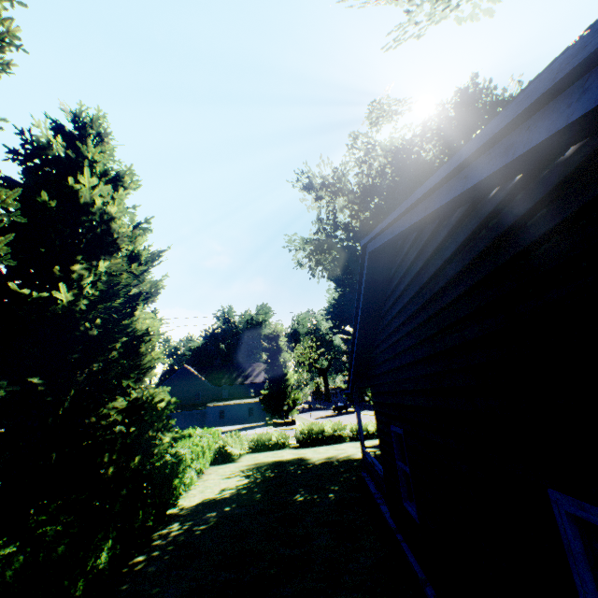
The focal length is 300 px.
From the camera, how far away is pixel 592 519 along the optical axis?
5.96 feet

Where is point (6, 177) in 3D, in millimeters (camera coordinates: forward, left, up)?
(8414, 8243, 3405)

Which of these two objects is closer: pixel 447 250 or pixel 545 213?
pixel 545 213

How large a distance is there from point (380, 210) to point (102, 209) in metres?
17.8

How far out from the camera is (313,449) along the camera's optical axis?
20.3 meters

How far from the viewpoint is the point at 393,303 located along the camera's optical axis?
5.65 meters

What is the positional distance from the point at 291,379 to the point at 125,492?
43.5 meters

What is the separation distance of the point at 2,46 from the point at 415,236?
8.53 metres

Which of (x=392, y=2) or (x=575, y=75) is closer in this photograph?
(x=575, y=75)

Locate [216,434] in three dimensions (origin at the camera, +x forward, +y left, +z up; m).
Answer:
(20.42, 5.65, -9.29)

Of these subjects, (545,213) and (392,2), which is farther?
(392,2)

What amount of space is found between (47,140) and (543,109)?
12.3m

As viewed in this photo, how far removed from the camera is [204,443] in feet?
56.2

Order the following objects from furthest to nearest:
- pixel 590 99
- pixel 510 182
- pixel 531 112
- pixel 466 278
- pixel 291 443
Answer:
pixel 291 443 → pixel 466 278 → pixel 510 182 → pixel 531 112 → pixel 590 99

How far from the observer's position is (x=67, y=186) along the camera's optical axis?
8734mm

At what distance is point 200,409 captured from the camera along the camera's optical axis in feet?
168

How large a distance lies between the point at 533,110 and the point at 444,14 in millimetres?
10830

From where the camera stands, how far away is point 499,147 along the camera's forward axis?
156cm

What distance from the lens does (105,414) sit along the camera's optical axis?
8.55 meters

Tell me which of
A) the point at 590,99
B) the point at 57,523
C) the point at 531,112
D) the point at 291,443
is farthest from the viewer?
the point at 291,443

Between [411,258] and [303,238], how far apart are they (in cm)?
1919

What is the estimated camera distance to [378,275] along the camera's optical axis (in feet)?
18.5

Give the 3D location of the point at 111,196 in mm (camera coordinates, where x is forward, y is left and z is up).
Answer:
(9594, 6011, 3283)
